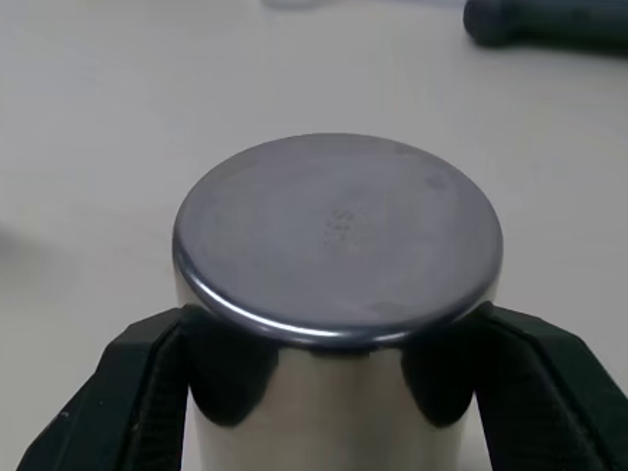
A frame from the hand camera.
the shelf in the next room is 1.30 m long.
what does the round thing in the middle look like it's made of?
shiny metal, maybe stainless steel

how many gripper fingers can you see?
there are two gripper fingers in view.

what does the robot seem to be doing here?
gripping a round, flat-topped object

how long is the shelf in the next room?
the shelf in the next room is 1.30 m long.

So how far away from us is the spot near [336, 237] in this picture, in cm? A rough figure will do. Digits only.
9

